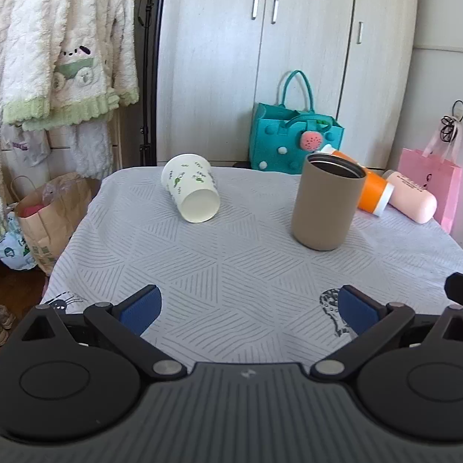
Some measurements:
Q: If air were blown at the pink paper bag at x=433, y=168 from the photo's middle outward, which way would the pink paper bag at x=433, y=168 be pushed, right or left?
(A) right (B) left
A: A
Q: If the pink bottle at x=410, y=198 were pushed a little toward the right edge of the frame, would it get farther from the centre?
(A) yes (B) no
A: A
